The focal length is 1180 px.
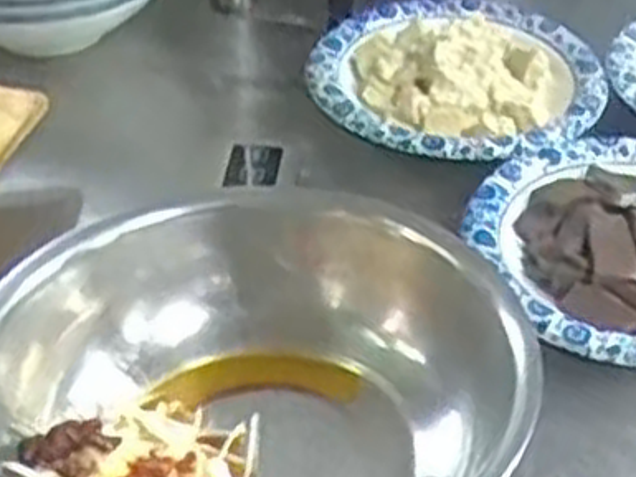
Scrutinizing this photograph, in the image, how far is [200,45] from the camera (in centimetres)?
105.9

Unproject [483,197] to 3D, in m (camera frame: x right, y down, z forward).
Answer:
(0.106, -0.027, 0.758)

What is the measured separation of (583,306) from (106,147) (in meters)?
0.431

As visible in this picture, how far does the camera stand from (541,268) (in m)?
0.710

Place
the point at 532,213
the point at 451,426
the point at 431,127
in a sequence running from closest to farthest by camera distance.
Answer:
the point at 451,426 → the point at 532,213 → the point at 431,127

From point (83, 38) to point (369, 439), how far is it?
445 millimetres

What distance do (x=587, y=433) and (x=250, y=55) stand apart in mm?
523

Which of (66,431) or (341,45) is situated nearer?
(66,431)

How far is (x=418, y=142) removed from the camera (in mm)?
802

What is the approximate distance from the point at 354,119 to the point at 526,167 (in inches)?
5.07

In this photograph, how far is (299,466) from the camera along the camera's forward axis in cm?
63.1

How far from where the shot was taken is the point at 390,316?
2.170ft

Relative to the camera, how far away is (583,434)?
0.629 m

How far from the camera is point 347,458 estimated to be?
0.634 metres

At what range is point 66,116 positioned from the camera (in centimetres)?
96.3

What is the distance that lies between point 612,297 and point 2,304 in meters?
0.338

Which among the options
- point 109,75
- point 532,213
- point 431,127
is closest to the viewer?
point 532,213

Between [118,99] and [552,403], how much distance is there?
1.533ft

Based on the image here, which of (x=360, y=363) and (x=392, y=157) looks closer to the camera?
(x=360, y=363)

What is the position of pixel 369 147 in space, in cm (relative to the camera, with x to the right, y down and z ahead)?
(3.6, -6.2, 81.7)

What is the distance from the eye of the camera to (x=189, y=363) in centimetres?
67.1

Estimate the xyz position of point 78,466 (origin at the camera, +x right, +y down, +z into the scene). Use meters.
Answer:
(-0.118, 0.114, 0.602)

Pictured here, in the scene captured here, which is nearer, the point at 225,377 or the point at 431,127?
the point at 225,377
